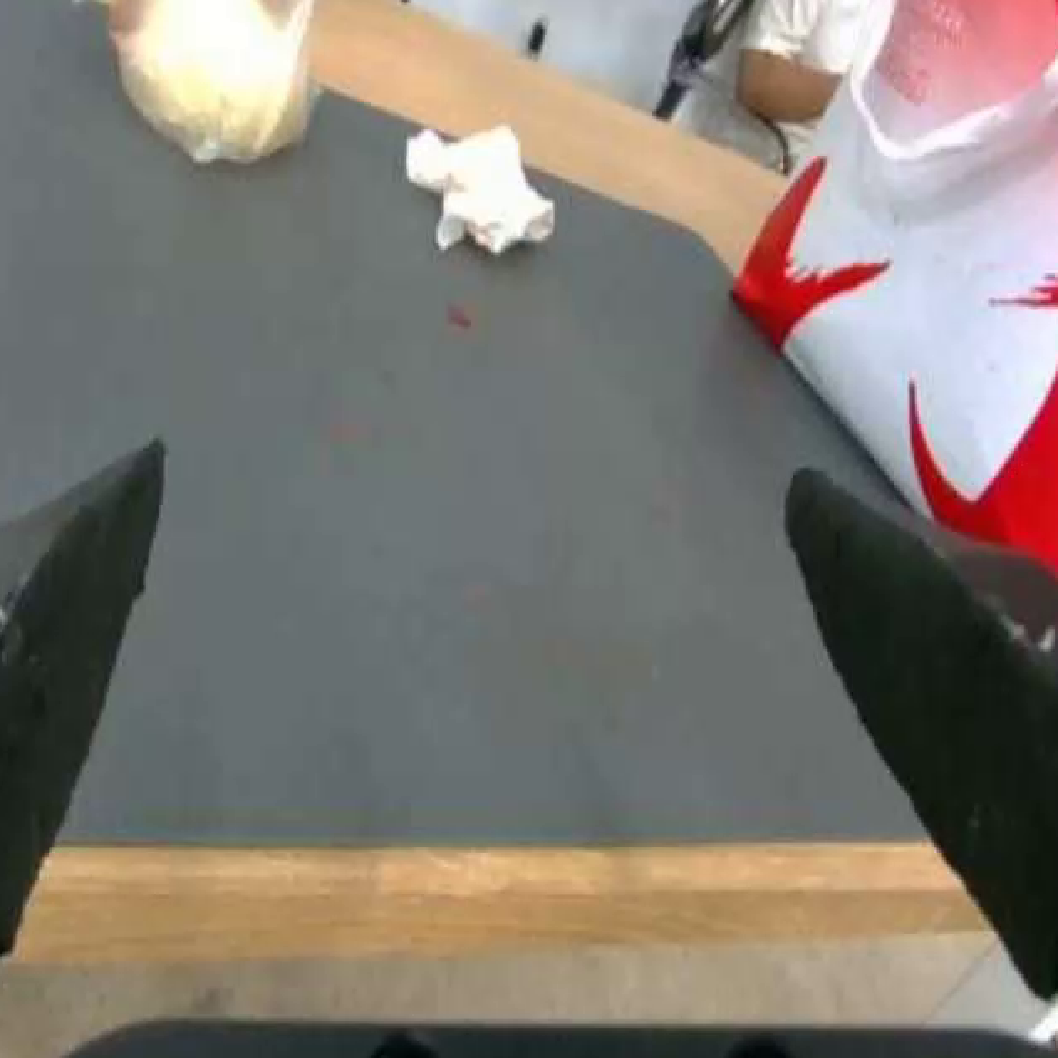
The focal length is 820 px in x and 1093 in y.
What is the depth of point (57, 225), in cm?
29.3
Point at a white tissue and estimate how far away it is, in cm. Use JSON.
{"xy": [492, 203], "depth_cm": 42.5}
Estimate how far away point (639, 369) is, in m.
0.410
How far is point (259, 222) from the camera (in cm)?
35.1
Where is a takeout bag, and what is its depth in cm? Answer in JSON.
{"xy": [983, 262], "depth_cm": 35.9}
